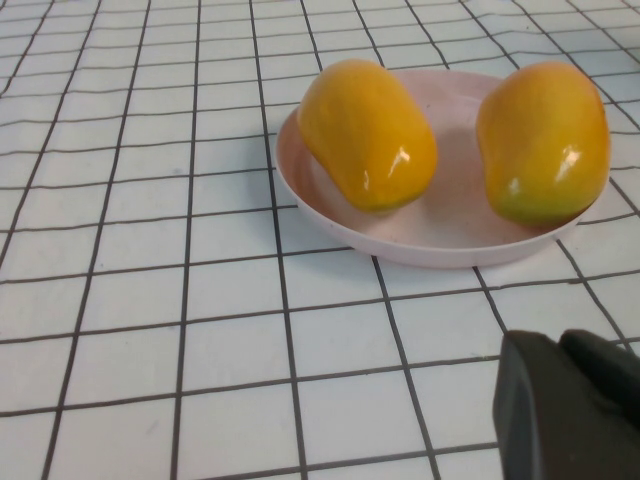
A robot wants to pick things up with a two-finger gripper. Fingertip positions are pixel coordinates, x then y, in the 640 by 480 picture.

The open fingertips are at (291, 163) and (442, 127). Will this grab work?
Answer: Yes

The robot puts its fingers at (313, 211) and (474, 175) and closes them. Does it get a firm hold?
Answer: No

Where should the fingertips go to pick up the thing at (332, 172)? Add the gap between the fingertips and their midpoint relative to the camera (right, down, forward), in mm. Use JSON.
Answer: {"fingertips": [[301, 164], [432, 124]], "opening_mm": 82, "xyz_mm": [29, -58, 334]}

